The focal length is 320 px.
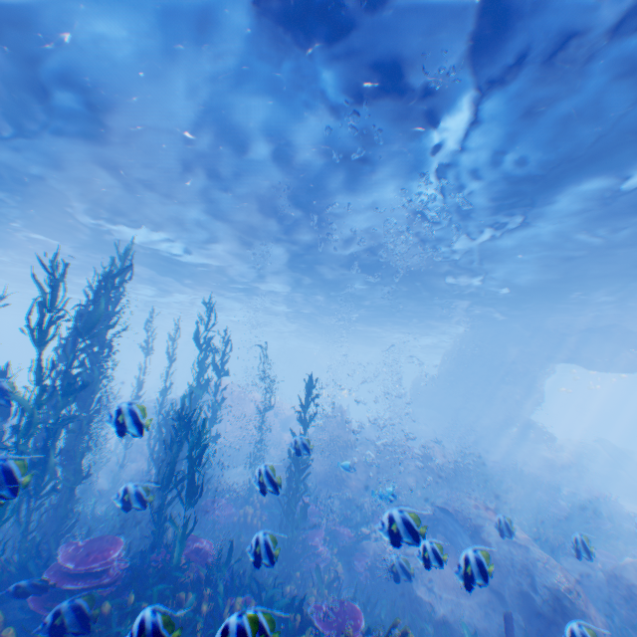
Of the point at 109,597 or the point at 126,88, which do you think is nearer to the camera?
the point at 109,597

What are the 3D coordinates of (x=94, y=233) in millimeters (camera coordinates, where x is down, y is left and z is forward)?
(-4743, 12508, 17750)

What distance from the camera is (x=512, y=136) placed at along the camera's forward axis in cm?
848

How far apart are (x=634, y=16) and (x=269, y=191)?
9.88 metres

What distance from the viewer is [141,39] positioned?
7008 millimetres

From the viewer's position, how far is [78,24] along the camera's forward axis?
22.5 feet

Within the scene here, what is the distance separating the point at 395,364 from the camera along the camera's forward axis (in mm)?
72812

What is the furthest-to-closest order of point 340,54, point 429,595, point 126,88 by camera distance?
point 429,595 > point 126,88 > point 340,54

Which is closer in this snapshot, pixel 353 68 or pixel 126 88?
pixel 353 68

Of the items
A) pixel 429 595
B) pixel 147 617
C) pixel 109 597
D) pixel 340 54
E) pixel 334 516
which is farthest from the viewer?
pixel 334 516

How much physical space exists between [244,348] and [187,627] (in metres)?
70.2

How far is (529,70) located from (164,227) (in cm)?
1536

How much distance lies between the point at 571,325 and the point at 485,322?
6118mm

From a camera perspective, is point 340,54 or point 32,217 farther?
point 32,217

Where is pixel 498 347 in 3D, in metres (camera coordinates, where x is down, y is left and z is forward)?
(2.63, -16.09, 28.53)

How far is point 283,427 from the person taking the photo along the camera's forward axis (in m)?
26.3

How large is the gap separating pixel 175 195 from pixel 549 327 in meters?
26.1

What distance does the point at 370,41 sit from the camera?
6551 mm

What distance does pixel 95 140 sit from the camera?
408 inches

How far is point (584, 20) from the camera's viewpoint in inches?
229

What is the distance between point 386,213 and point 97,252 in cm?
1890

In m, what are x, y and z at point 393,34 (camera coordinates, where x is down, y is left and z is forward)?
(-5.69, -1.51, 6.38)

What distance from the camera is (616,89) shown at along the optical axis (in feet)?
22.9
